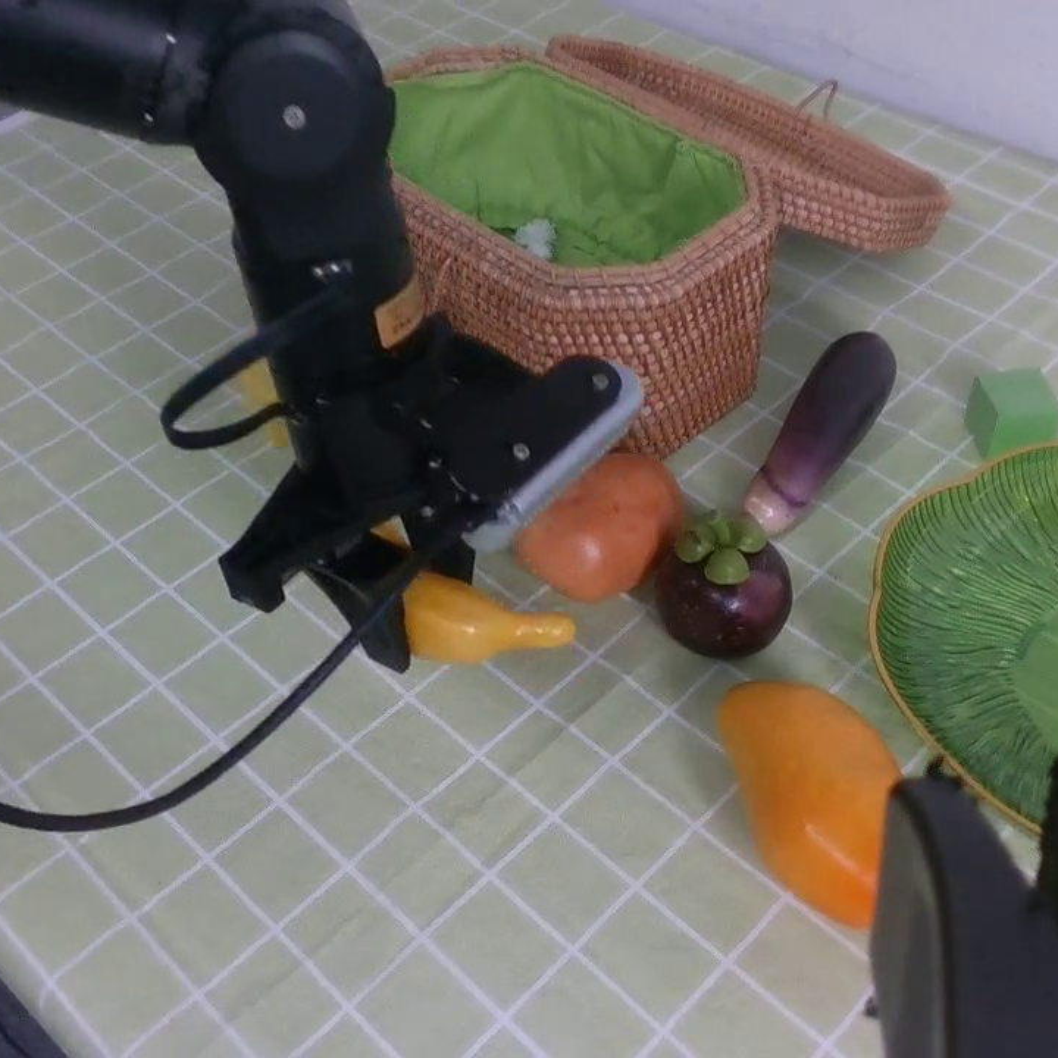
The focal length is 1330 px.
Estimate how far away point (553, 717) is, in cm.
62.3
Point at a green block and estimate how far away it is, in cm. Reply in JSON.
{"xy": [1011, 420], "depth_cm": 70.5}
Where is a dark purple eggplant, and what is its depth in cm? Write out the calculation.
Position in the image: (847, 387)
Edge pixels: (787, 412), (852, 453)
Apparent span = √((852 − 787)² + (453 − 412)²) = 77 px
Physical span ≈ 4.0 cm
Distance from the camera = focal length × physical span / apparent span = 1330 × 4.0 / 77 = 69.1 cm
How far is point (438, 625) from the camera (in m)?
0.539
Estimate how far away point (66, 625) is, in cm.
67.9
